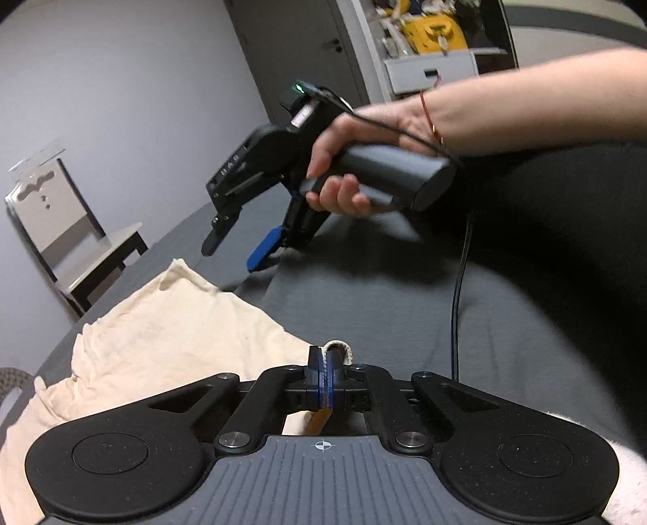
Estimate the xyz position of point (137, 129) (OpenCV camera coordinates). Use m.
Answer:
(-1.065, -0.882, 1.341)

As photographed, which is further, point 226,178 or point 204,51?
point 204,51

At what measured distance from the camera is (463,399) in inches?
3.15

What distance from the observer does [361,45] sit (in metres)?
1.672

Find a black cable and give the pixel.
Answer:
(458, 289)

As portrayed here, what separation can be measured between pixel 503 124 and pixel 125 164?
5.759 ft

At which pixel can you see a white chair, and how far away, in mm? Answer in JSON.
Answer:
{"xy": [68, 226], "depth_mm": 1021}

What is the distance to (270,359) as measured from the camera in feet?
0.749

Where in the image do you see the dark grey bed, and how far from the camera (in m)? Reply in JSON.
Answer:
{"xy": [384, 307], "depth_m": 0.256}

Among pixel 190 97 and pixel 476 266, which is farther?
pixel 190 97

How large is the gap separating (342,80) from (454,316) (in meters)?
2.299

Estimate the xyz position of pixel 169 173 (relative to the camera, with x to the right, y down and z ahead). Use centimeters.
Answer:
(-93.0, -66.3, 159.6)

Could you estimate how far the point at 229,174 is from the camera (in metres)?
0.247

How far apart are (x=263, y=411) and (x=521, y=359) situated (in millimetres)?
183

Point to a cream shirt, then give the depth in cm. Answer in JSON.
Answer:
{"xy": [161, 343], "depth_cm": 27.4}

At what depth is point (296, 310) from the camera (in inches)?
11.15

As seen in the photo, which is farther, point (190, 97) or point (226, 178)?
point (190, 97)

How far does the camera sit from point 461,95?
18.8 cm

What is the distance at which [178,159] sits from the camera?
1640mm

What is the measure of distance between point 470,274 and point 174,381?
0.912ft

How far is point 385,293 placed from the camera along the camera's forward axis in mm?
269
